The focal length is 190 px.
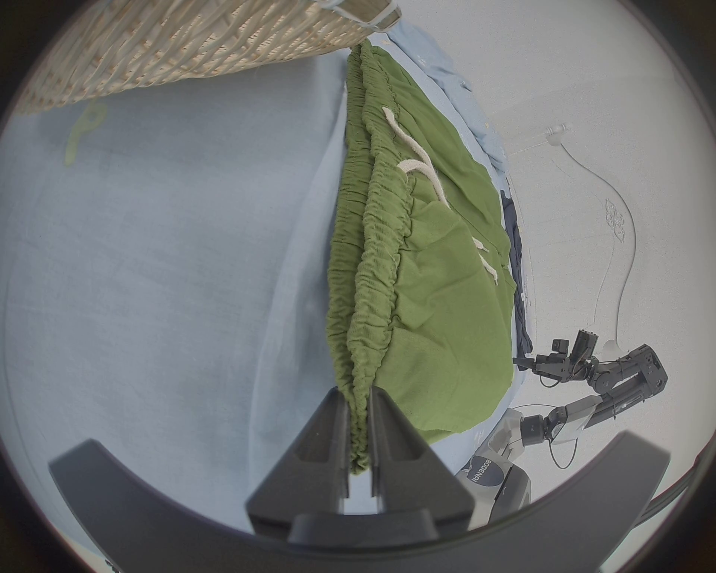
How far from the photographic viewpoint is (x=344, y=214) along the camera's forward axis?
100mm

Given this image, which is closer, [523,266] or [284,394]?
[284,394]

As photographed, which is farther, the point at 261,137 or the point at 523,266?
the point at 523,266

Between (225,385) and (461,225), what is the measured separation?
16.7 centimetres

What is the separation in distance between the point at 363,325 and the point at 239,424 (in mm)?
70

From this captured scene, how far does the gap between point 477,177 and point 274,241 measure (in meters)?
0.23

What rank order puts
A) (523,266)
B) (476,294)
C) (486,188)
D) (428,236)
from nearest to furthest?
1. (428,236)
2. (476,294)
3. (486,188)
4. (523,266)

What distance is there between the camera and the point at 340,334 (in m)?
0.09

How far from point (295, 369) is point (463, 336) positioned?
0.382ft

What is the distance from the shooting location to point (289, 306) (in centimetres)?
8.6

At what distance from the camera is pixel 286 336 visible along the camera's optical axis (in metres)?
0.08

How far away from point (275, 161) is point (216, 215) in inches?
1.69

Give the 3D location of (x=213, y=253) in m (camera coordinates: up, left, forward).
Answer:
(0.013, 0.058, 0.067)

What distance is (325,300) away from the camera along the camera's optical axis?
9.8 centimetres

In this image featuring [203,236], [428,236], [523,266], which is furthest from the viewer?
[523,266]

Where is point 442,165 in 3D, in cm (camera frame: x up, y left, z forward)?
(11.4, -7.9, 15.4)

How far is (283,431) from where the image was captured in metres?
0.07

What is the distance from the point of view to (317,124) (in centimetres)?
10.3

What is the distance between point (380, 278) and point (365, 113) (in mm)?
125

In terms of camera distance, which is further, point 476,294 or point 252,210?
point 476,294

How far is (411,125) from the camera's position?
0.426 ft

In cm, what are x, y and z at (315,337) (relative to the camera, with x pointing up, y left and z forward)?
(-2.5, 2.1, 9.2)

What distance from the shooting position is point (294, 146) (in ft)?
0.30
